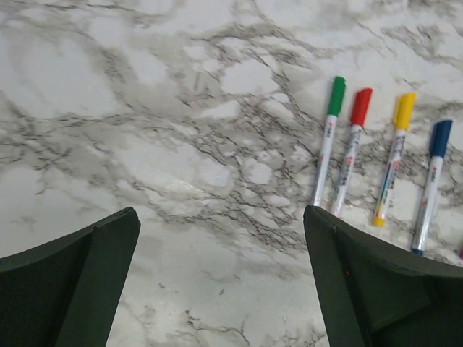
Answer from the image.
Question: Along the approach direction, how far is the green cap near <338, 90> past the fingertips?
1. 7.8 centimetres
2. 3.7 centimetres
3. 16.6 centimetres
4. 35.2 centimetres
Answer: 3.

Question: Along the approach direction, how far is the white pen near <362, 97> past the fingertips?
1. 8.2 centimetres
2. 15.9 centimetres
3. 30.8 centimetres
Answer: 2.

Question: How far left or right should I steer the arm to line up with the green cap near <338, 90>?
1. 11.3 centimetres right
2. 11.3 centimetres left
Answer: 1.

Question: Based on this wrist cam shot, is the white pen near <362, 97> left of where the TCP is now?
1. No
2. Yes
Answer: 1.

